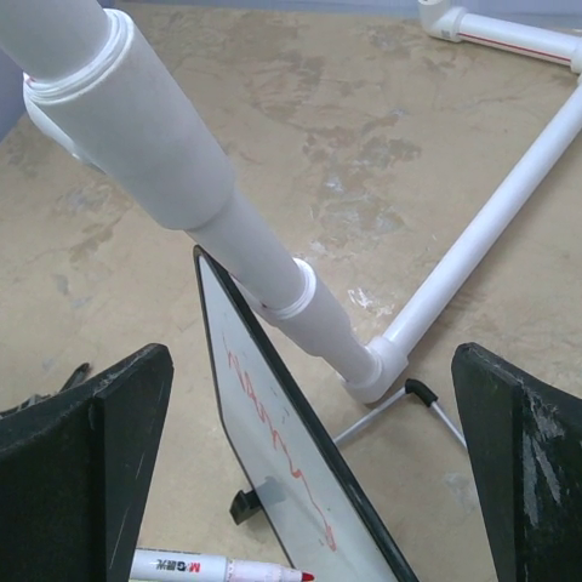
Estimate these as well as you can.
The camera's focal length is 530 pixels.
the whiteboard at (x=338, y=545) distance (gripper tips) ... 10 cm
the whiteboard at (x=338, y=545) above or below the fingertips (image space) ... below
